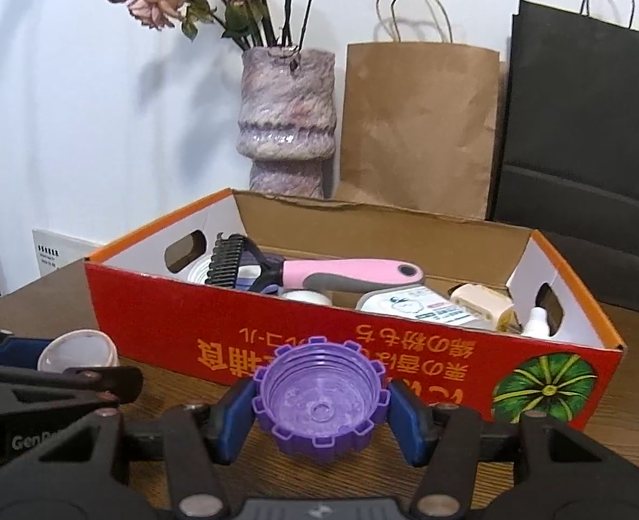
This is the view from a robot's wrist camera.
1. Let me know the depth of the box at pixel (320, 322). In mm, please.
Its depth is about 199mm.
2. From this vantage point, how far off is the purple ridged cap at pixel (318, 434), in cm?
12.1cm or so.
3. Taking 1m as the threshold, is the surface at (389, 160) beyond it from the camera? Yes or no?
No.
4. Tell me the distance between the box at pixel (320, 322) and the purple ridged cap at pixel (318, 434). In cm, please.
About 8.2cm, straight-line.
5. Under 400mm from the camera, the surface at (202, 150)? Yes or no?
No.
